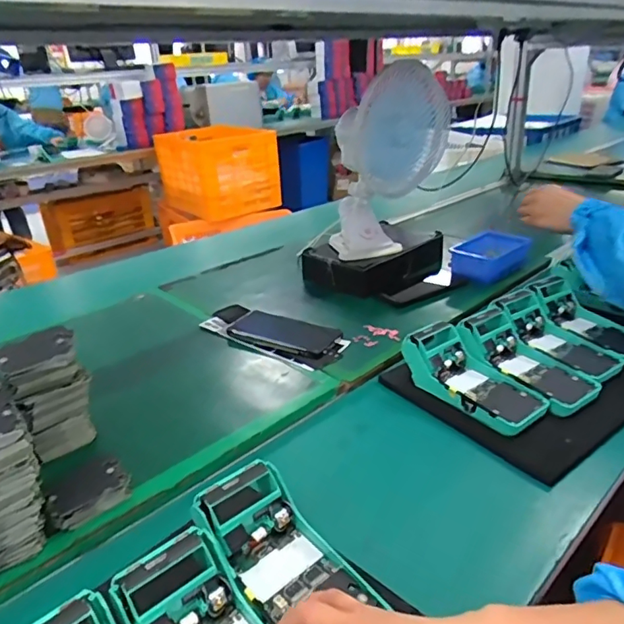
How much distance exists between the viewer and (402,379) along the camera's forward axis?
0.668m

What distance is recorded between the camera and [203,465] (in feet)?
1.810

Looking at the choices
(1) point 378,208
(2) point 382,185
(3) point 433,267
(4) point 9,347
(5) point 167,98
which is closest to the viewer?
(4) point 9,347

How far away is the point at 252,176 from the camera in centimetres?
241.2

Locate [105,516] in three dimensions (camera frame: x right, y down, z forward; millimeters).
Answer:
(-195, 193, 492)

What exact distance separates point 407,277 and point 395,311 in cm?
15.9

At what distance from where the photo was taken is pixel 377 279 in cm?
95.6

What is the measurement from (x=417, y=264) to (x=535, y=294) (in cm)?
28.3

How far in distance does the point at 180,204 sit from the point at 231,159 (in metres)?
0.431

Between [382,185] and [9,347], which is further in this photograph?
[382,185]

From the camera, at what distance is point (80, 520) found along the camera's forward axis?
1.569 feet

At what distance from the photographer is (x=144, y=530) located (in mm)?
492

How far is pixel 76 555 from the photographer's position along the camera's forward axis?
1.540 ft

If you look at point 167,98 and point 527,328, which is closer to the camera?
point 527,328

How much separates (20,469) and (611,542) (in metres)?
0.786

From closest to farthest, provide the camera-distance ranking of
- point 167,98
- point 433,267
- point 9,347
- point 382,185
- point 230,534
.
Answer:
point 230,534
point 9,347
point 382,185
point 433,267
point 167,98

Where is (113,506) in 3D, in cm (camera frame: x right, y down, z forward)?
(-19.0, 18.7, 49.8)

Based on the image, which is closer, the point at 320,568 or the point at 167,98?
the point at 320,568

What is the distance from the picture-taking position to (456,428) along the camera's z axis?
0.598 metres

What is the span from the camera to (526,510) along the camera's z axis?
19.37 inches

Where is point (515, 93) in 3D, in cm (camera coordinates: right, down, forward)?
(53.1, -57.1, 135.9)

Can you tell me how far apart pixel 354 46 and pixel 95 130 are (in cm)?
203.2

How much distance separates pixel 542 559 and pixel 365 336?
1.283 ft
